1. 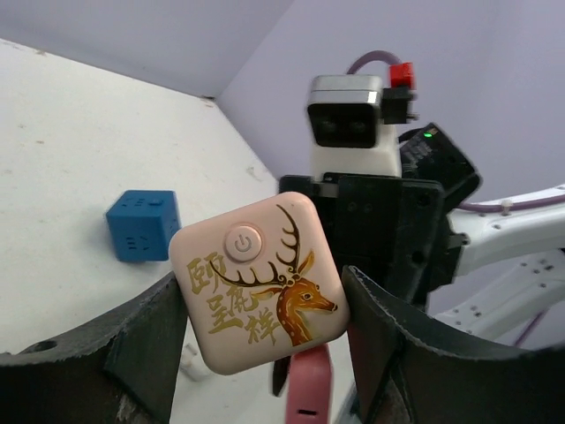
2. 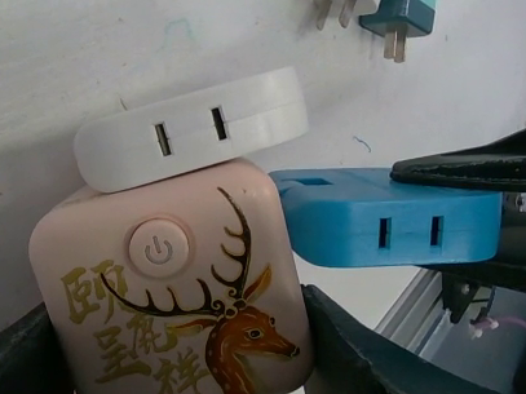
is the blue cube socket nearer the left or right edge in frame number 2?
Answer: Right
